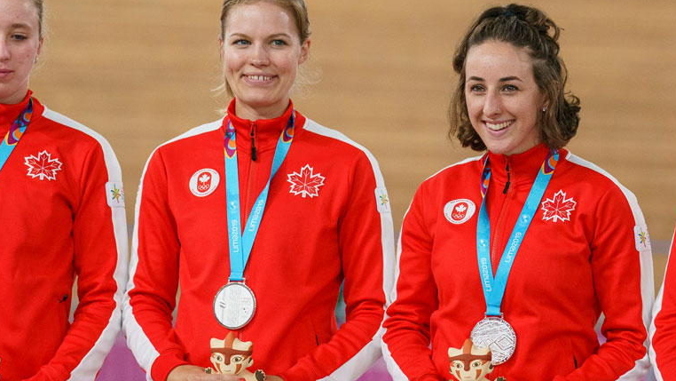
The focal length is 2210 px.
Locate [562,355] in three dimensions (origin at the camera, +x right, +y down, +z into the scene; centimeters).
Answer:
(53, 39, 520)

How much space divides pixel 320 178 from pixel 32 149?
0.74m

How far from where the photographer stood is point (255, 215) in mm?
5402

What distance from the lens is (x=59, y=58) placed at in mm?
16888

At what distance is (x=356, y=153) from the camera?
224 inches

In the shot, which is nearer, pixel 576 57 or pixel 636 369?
pixel 636 369

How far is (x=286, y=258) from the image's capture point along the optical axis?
537 cm

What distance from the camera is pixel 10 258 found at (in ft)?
17.8

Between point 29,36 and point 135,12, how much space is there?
11414mm

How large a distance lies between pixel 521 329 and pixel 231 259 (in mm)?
719

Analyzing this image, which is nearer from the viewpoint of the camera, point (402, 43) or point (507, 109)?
point (507, 109)

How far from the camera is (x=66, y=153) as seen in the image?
18.7ft

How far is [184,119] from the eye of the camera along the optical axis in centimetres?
1710

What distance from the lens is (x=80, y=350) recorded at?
543 centimetres

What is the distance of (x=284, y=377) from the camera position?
16.9 feet

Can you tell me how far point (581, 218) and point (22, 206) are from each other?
1378 mm

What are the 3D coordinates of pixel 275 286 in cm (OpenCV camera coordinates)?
(-15, 23, 532)

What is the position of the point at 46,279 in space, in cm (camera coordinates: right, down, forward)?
(-72, 22, 547)

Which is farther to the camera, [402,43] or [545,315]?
[402,43]

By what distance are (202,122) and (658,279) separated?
3.63 metres

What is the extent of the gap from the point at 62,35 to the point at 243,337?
1190 cm
